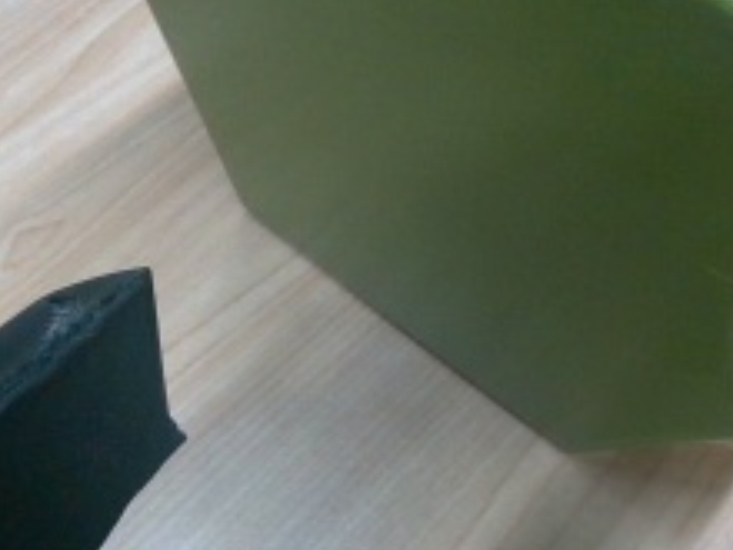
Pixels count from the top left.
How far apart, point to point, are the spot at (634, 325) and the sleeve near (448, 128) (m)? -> Approx. 0.041 m.
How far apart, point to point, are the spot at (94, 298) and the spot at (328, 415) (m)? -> Approx. 0.110 m.
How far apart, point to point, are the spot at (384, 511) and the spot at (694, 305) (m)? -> Approx. 0.101 m.
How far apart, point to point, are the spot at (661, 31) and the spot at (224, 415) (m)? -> Approx. 0.150 m.
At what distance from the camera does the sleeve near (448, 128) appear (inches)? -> Approx. 4.3 in.
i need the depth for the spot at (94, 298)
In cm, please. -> Approx. 8.1 cm.
